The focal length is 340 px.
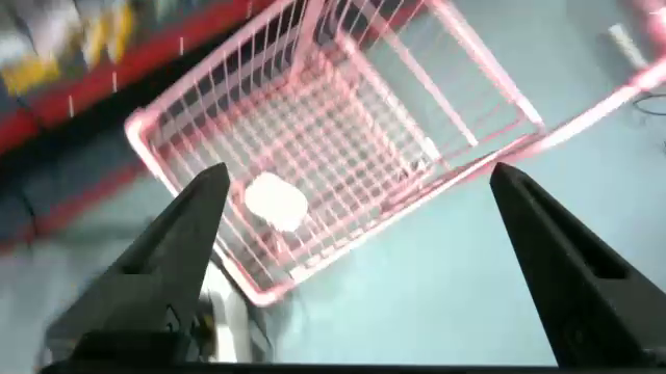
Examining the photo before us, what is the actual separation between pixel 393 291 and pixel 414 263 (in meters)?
0.11

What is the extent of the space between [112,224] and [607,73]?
2.01 meters

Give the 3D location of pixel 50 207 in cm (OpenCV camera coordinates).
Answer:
(-84.5, 6.2, 103.3)

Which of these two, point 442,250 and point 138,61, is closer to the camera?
point 138,61

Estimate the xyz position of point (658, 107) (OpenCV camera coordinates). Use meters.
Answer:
(1.361, -0.329, 1.403)

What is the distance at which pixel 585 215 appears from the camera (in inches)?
51.21

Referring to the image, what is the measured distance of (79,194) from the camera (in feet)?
3.45

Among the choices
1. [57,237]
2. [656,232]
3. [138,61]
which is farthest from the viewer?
[656,232]

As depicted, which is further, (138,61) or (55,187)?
(55,187)

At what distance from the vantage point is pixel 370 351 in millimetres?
1085

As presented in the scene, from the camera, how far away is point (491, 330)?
3.761 feet

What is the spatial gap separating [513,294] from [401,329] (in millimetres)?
417

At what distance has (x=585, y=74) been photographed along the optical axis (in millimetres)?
1440

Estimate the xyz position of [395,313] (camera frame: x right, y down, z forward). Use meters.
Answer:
(0.215, 0.411, 1.106)

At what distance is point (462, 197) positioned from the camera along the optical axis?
118.9cm

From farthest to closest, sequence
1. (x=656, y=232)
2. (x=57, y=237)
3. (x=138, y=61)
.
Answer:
(x=656, y=232) > (x=57, y=237) > (x=138, y=61)

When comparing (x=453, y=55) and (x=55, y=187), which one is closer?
(x=55, y=187)

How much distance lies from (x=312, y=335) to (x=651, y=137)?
1566 mm

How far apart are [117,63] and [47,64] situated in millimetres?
110

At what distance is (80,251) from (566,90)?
189.3 centimetres

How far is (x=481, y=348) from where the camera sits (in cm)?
113.5

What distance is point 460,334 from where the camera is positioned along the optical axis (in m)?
1.13

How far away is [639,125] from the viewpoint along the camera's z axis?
54.83 inches
